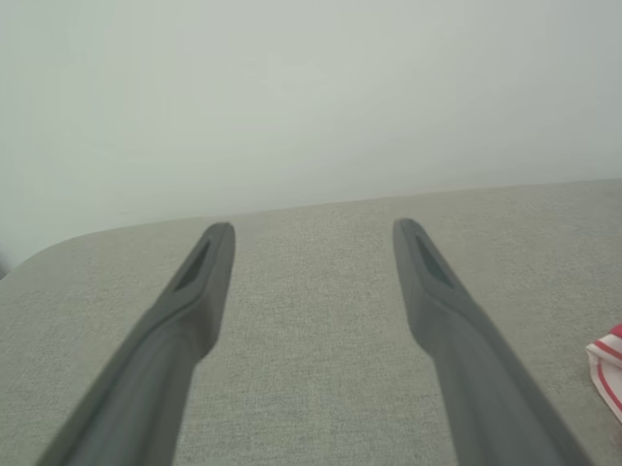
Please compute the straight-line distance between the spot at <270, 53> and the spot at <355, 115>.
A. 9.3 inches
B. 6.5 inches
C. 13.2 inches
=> B
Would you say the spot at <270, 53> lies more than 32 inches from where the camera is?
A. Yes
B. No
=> B
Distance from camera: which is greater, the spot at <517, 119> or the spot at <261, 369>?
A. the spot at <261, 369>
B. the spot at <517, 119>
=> B
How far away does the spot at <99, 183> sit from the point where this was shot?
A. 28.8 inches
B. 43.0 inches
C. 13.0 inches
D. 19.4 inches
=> A
